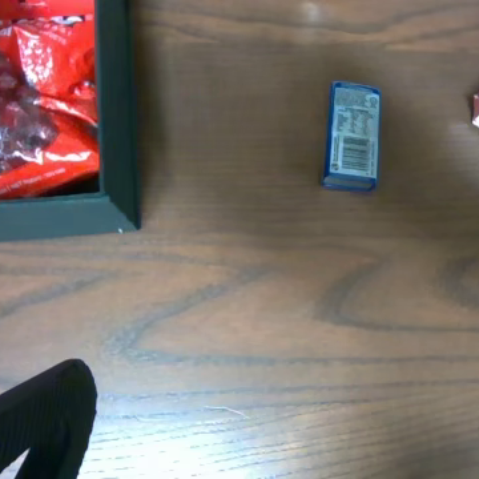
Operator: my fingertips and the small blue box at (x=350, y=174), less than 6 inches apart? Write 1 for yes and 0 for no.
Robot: 0
